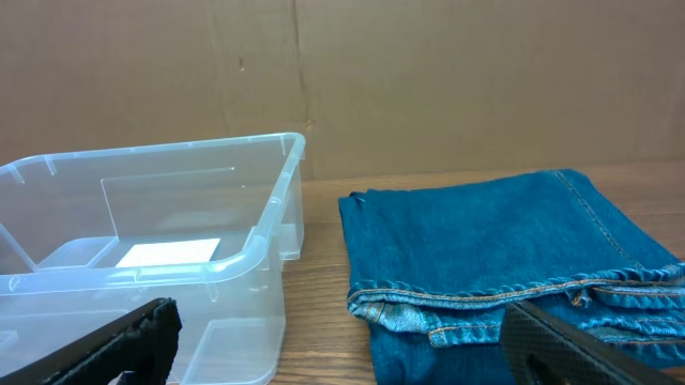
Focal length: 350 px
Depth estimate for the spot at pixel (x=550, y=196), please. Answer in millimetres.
Estimated at 372 mm.

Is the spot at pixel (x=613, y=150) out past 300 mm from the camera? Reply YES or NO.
YES

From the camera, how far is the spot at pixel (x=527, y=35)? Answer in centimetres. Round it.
Estimated at 53 cm.

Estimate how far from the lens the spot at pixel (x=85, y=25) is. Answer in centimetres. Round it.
It's roughly 57 cm from the lens.

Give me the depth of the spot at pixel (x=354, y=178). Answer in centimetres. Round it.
64 cm, roughly.

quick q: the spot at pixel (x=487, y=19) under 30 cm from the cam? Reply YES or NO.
NO

